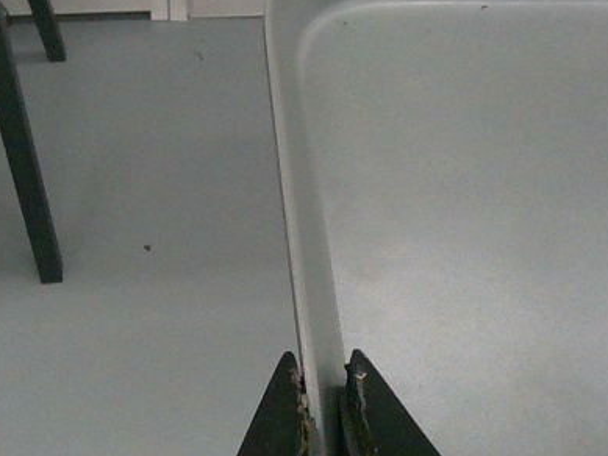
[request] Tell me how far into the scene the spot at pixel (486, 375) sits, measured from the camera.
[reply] The spot at pixel (486, 375) lies at roughly 4.2 inches from the camera.
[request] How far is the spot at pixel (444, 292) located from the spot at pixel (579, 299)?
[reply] distance from the spot at pixel (444, 292) to the spot at pixel (579, 299) is roughly 1.0 inches
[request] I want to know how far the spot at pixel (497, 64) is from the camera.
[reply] In this image, the depth of the spot at pixel (497, 64) is roughly 5.9 inches.
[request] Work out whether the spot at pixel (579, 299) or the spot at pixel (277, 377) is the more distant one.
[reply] Between the spot at pixel (579, 299) and the spot at pixel (277, 377), the more distant from the lens is the spot at pixel (579, 299).
